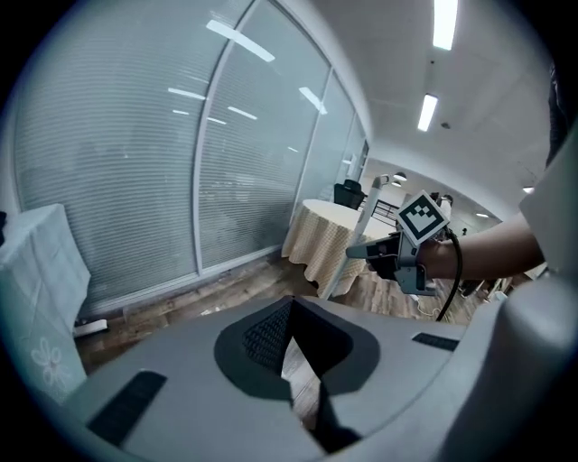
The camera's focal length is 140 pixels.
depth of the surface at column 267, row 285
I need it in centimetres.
about 117.8 cm
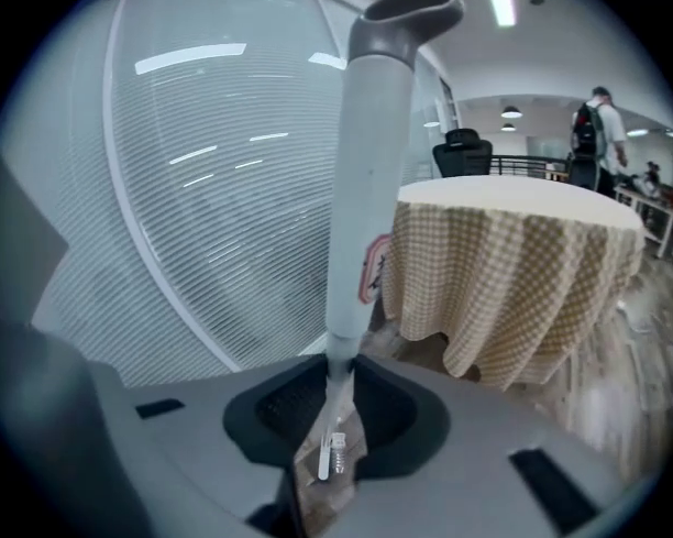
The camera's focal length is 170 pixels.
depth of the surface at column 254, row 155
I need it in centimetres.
about 51.8 cm
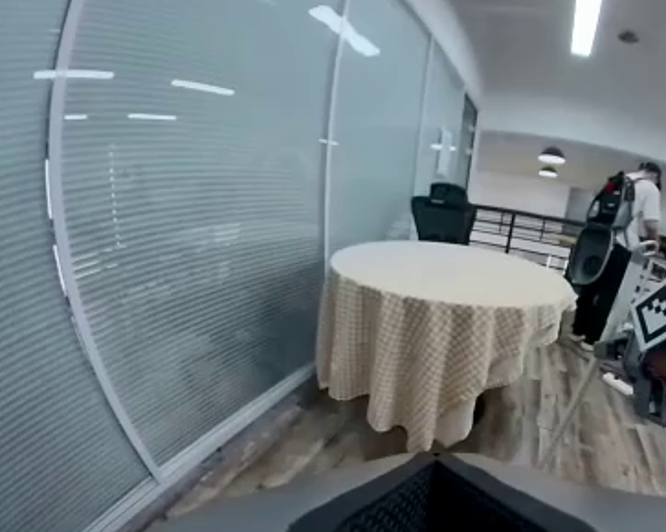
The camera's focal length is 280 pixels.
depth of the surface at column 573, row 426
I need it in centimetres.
about 86.1 cm
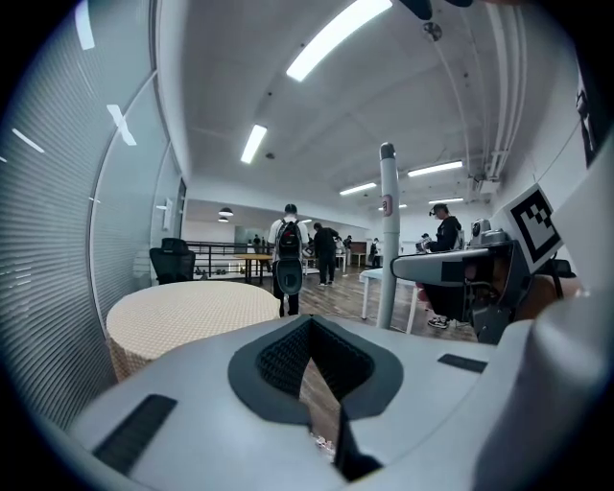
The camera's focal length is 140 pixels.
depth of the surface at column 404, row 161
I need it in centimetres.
about 345.8 cm
